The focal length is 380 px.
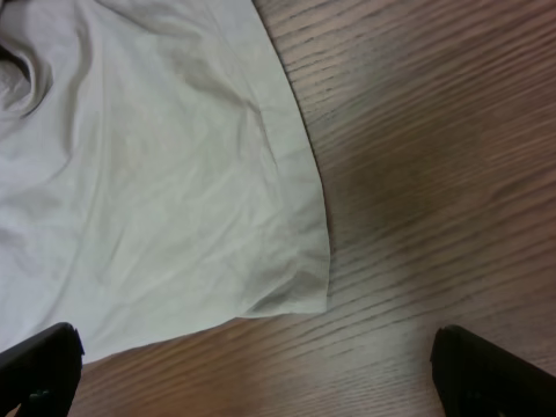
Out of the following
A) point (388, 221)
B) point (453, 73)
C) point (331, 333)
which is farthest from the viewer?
point (331, 333)

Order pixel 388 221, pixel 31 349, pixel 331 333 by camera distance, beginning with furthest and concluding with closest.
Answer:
pixel 331 333, pixel 388 221, pixel 31 349

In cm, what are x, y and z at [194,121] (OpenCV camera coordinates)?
(-6.2, -6.5, 27.5)

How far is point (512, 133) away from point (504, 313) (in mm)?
125

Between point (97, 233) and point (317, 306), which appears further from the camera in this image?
point (97, 233)

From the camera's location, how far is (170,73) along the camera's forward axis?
0.27 meters

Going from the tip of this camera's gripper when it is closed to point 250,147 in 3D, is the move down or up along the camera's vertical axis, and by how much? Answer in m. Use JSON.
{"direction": "up", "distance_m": 0.079}

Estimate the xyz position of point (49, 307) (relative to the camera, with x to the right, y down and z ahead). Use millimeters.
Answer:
(-217, 94, 342)

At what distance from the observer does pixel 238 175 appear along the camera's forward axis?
0.28m

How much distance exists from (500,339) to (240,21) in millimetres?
290

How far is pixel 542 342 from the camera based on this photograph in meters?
0.27

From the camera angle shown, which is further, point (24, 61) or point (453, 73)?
point (24, 61)

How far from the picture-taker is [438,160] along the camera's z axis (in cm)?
25.5

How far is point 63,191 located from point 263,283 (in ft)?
0.61

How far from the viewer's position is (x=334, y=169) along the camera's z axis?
26.7cm

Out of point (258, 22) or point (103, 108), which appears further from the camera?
point (103, 108)

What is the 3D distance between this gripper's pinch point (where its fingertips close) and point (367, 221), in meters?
0.19

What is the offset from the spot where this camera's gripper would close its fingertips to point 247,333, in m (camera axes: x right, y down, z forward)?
(-0.020, 0.069, 0.217)

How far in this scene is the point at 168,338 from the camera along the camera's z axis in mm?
325

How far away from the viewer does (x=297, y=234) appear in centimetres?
27.6

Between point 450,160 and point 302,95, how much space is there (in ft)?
0.35

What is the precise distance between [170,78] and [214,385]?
0.856 ft

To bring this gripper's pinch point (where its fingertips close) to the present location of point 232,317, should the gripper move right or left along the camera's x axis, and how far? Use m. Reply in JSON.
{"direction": "left", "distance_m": 0.032}

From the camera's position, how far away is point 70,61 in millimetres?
279

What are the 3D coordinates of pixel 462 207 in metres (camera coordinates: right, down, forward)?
(0.124, 0.000, 0.260)

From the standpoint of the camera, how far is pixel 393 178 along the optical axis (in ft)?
0.86

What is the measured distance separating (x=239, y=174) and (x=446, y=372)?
210 millimetres
